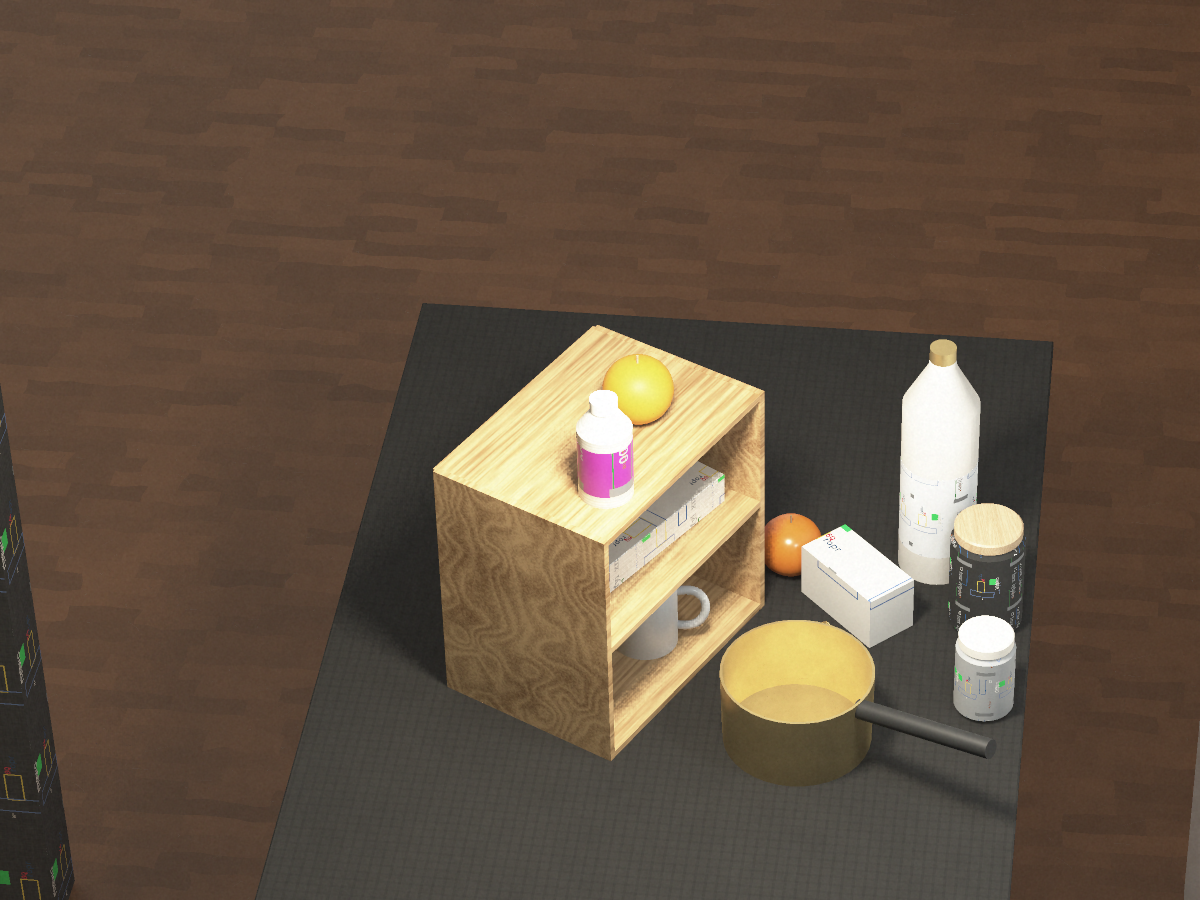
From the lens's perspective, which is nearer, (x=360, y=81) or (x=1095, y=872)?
(x=1095, y=872)

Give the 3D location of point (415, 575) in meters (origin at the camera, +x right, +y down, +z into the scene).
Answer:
(-0.215, 0.146, 4.704)

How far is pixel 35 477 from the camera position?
6366mm

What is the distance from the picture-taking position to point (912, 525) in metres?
4.628

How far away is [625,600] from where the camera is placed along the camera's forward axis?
441.6 centimetres

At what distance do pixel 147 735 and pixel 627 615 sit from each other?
5.463 ft

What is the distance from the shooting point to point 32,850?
5.495 meters

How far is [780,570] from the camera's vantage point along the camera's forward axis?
4.658 meters

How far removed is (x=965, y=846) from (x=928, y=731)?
0.132 metres

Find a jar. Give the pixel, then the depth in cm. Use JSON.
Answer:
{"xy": [986, 565], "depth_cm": 451.4}

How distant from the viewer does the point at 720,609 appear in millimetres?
4631

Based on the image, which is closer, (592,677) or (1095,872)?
(592,677)

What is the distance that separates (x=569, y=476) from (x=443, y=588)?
0.717 ft

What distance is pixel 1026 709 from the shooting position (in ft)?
19.322

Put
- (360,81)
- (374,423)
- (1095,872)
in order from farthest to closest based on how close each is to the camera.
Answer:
(360,81) → (374,423) → (1095,872)

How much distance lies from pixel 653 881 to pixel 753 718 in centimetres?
21.1

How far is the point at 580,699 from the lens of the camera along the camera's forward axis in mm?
4422

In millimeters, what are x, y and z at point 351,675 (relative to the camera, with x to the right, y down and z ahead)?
(-281, 255, 4571)
